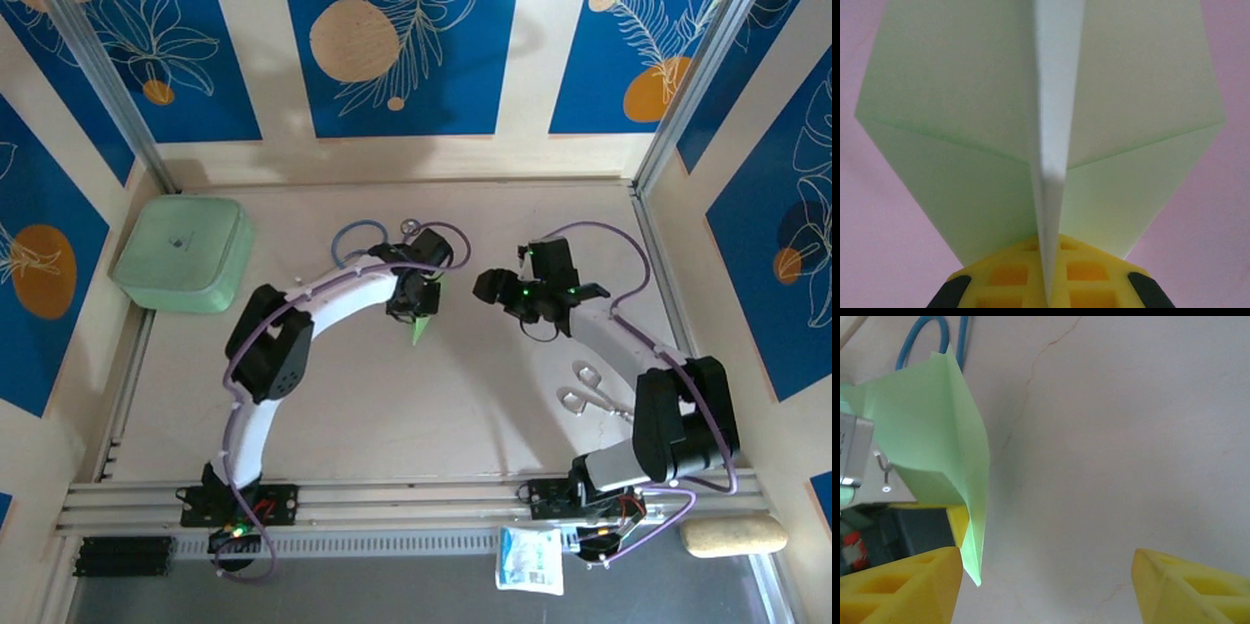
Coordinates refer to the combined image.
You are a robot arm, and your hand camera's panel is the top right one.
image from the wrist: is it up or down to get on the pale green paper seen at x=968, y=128 That's a move up.
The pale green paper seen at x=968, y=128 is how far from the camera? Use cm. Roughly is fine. Roughly 11 cm from the viewpoint.
